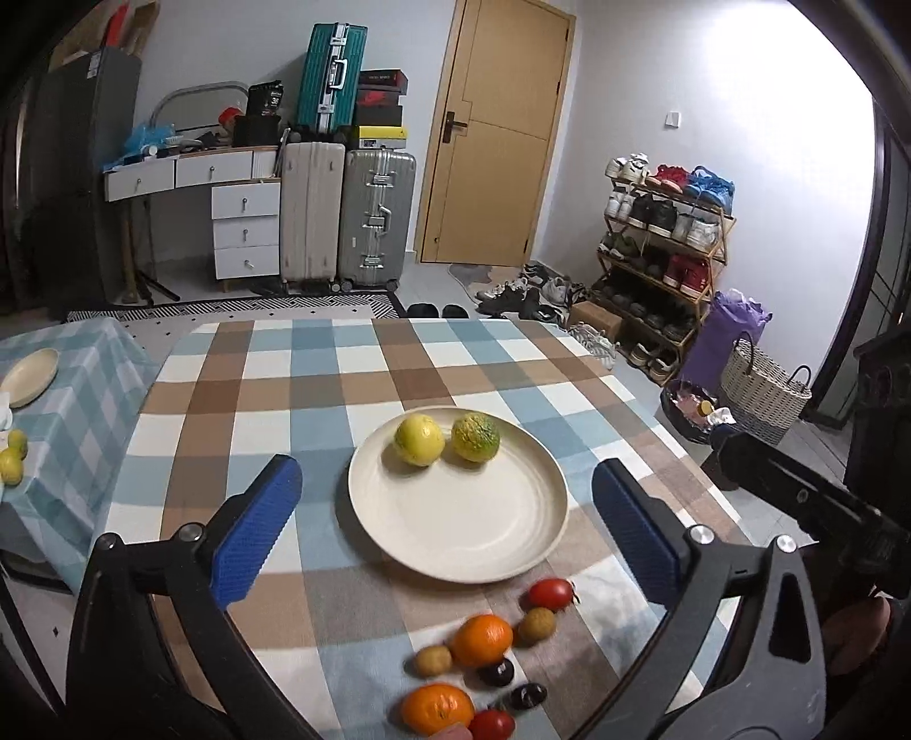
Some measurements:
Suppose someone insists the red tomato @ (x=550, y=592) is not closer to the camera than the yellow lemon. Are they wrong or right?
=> Wrong.
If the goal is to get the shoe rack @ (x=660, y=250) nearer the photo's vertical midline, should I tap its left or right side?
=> Right.
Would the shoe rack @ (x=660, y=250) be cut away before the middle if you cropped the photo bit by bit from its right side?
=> Yes.
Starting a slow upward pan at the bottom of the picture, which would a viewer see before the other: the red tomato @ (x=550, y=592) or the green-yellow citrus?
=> The red tomato.
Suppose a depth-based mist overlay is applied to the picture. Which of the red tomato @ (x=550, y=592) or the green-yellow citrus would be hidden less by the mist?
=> The red tomato.
